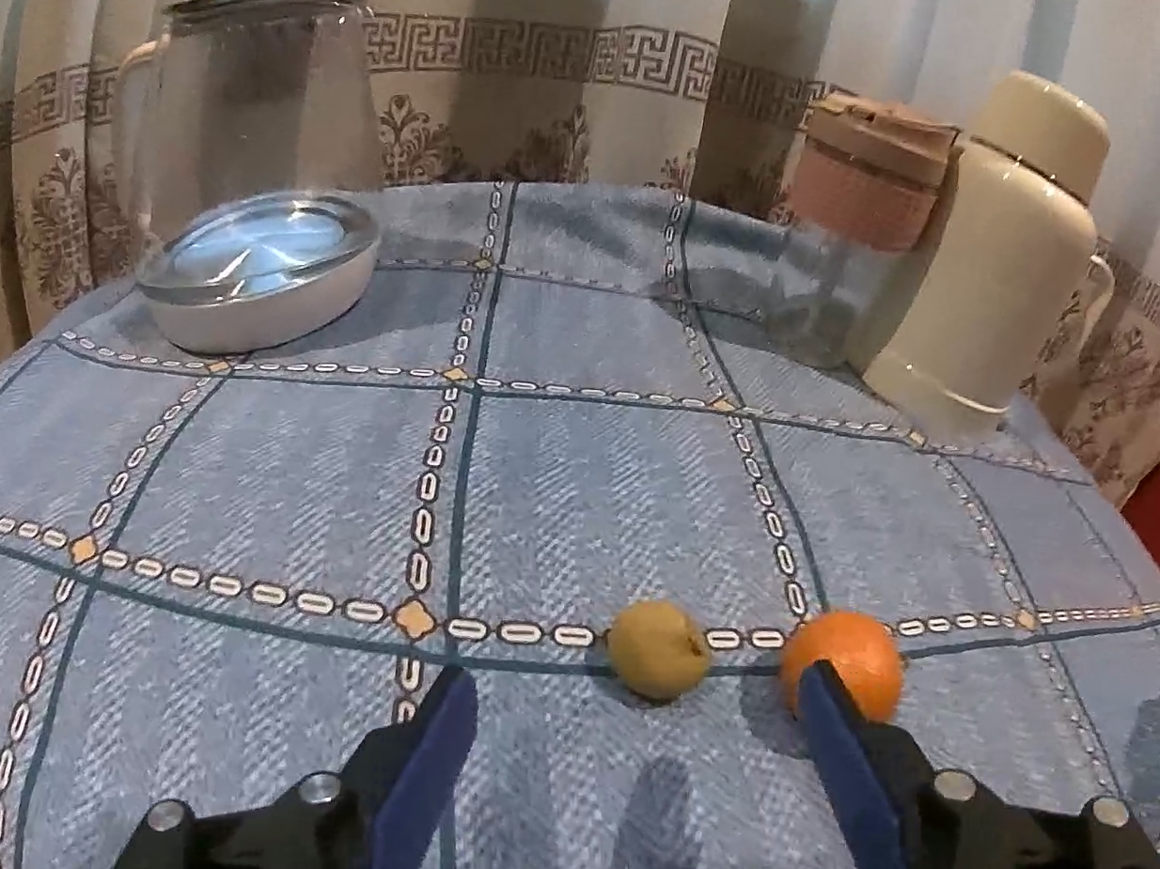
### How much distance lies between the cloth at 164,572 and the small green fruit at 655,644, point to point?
Around 15.6 centimetres

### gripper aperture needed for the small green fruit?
Around 2.6 centimetres

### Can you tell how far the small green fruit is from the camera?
Around 15.3 centimetres

